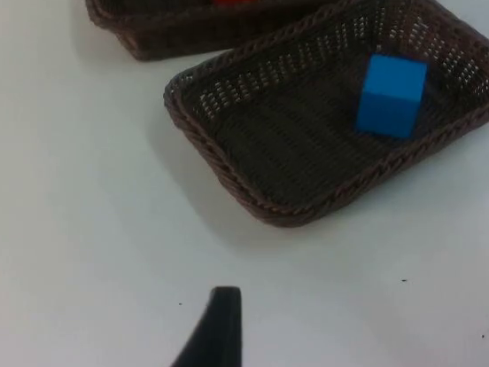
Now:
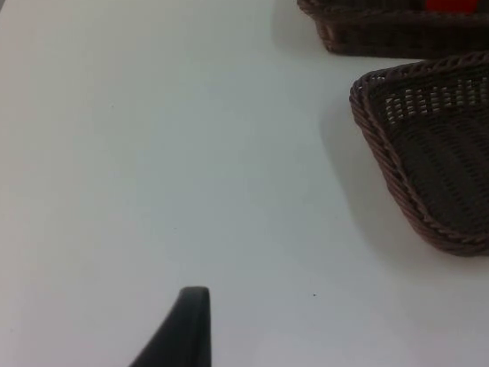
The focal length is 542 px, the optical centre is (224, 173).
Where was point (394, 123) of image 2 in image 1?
[213, 117]
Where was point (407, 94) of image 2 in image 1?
[217, 87]
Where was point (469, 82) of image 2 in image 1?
[269, 63]
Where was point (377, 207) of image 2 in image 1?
[219, 201]
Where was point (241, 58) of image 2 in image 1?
[49, 85]
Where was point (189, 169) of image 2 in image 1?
[21, 216]
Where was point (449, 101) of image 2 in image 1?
[256, 84]
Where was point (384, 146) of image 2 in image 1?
[207, 143]
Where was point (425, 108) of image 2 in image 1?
[238, 96]
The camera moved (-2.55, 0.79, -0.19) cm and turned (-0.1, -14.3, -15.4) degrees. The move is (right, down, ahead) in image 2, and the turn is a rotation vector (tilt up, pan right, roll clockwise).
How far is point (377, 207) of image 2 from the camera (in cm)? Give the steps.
In image 1: (219, 201)
Lens distortion: small
Corrected for the turn = (219, 201) rotated by (0.1, 14.3, 15.4) degrees = (348, 217)
Disparity in x = 348 − 377 = -29 px
Pixels from centre = 348 − 224 = 124 px
Depth = (focal length × move right − pixels from centre × move ahead) ÷ disparity = (542 × (-2.55) − 124 × (-0.19)) ÷ (-29) = (-1382.1 − (-23.56)) ÷ (-29) = -1358.54 ÷ (-29) = 46.8 cm
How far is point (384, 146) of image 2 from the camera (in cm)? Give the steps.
In image 1: (207, 143)
Lens distortion: small
Corrected for the turn = (207, 143) rotated by (0.1, 14.3, 15.4) degrees = (352, 156)
Disparity in x = 352 − 384 = -32 px
Pixels from centre = 352 − 224 = 128 px
Depth = (focal length × move right − pixels from centre × move ahead) ÷ disparity = (542 × (-2.55) − 128 × (-0.19)) ÷ (-32) = (-1382.1 − (-24.32)) ÷ (-32) = -1357.78 ÷ (-32) = 42.4 cm
